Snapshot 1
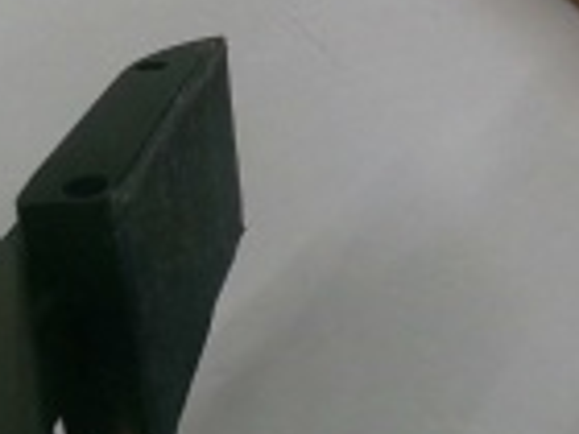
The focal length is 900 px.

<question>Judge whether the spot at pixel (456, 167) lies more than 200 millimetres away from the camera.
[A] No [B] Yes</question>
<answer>[A]</answer>
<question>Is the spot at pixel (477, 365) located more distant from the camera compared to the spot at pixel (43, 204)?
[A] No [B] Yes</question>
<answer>[B]</answer>
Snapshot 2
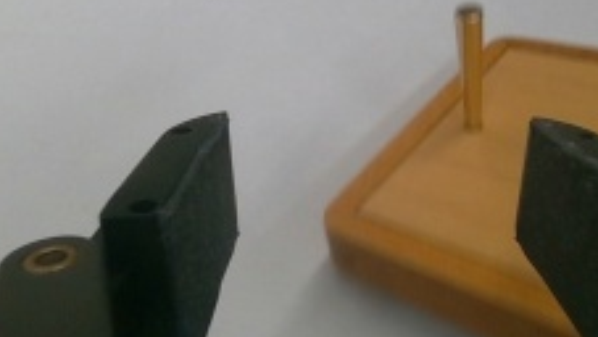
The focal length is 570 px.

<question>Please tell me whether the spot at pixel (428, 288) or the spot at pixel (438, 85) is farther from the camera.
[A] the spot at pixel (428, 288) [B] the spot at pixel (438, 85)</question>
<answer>[B]</answer>
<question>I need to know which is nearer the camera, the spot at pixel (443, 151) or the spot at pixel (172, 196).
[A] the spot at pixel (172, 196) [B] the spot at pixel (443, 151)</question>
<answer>[A]</answer>
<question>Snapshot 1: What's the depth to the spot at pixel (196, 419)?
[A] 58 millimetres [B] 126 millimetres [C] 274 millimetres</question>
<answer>[B]</answer>
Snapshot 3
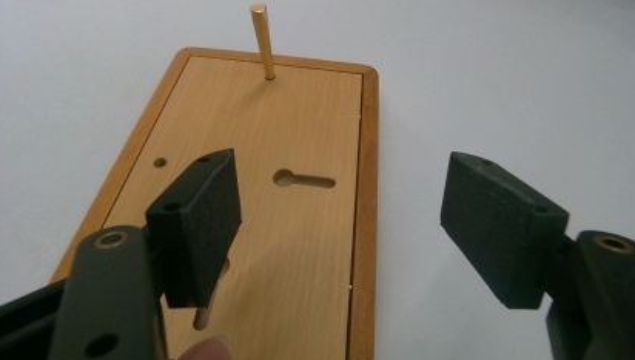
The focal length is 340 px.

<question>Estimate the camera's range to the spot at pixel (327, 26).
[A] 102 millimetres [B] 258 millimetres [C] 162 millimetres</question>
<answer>[B]</answer>
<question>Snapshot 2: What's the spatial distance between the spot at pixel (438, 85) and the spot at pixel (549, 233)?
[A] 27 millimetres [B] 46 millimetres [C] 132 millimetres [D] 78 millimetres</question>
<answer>[C]</answer>
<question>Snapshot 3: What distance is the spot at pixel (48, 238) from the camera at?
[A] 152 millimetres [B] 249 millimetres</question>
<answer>[A]</answer>
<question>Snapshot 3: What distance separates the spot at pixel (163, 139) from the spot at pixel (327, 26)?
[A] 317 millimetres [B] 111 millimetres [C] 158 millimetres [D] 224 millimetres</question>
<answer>[C]</answer>
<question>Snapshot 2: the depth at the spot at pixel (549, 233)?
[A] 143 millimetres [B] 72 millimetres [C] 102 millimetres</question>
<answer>[C]</answer>
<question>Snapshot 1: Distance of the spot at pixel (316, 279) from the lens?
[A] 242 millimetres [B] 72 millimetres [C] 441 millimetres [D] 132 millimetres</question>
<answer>[D]</answer>
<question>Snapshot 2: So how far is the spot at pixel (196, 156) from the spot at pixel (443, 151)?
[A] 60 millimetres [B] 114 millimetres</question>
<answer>[B]</answer>
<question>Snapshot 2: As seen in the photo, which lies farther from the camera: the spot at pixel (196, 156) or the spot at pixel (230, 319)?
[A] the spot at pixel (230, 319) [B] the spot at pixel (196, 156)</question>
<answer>[A]</answer>
